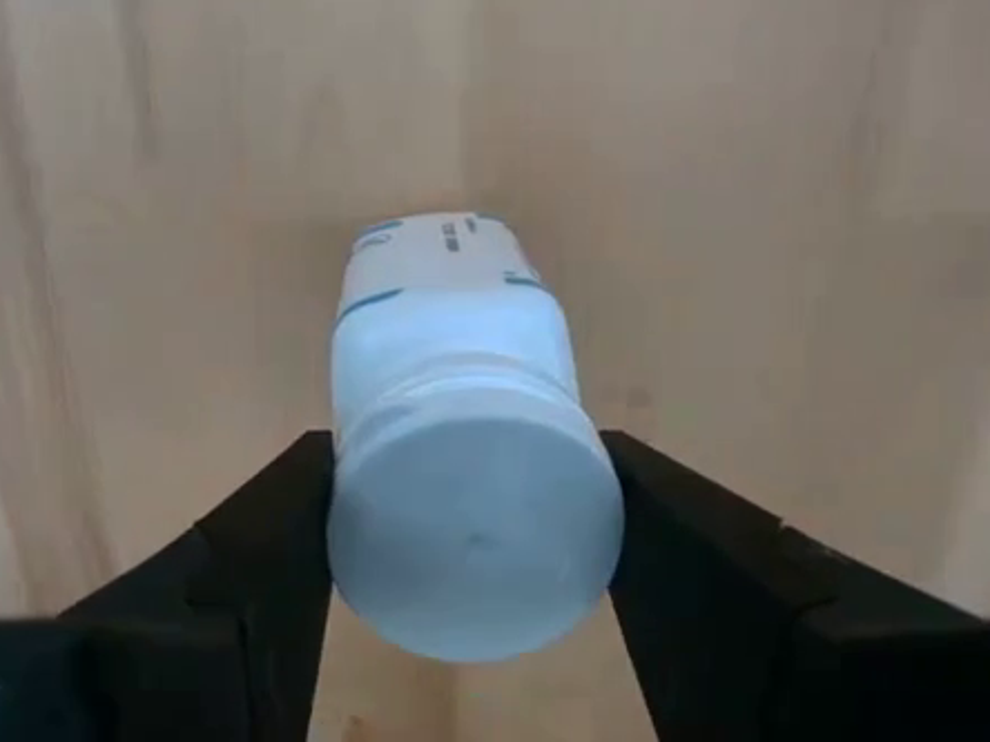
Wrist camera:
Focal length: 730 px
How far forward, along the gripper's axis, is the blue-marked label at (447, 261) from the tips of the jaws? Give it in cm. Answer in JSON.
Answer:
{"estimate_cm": 2.5}
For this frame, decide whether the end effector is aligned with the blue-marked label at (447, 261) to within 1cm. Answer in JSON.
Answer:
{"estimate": false}
